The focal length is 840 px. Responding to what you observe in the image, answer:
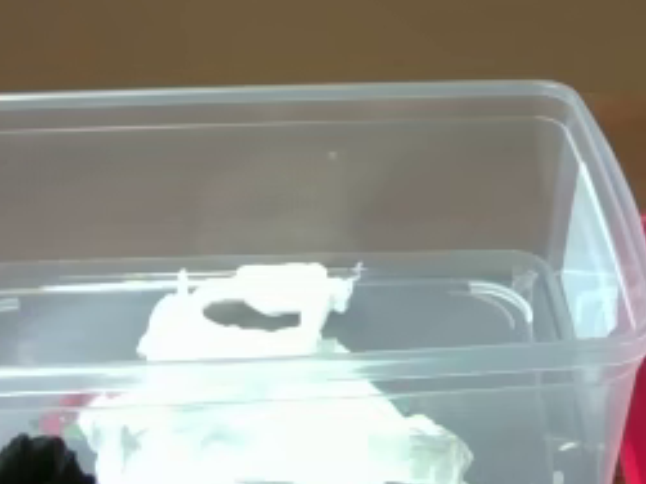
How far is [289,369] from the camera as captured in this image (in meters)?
0.226

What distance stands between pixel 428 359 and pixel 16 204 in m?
0.259

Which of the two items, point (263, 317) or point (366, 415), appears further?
point (263, 317)

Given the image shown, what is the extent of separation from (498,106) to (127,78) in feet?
1.151

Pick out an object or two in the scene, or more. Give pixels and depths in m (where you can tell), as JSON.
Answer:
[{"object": "napkin", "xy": [274, 428], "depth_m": 0.283}, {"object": "clear tub", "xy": [184, 235]}]

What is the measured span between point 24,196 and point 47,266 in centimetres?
3.9

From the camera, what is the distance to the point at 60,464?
0.098 m

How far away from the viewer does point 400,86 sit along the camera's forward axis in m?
0.366

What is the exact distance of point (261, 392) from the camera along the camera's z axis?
0.753 ft

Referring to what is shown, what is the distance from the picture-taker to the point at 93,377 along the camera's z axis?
0.762 feet

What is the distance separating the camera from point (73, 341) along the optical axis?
0.402 meters

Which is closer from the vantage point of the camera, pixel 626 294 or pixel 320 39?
pixel 626 294

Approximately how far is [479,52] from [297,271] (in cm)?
25.9

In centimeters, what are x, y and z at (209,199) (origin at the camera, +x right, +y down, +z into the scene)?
(-5.0, -2.0, 40.4)

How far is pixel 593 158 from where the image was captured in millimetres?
297

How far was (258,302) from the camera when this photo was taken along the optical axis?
1.314 ft

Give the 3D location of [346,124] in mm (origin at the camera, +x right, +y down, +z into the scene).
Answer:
(11, -52, 374)

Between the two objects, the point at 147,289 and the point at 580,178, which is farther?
the point at 147,289
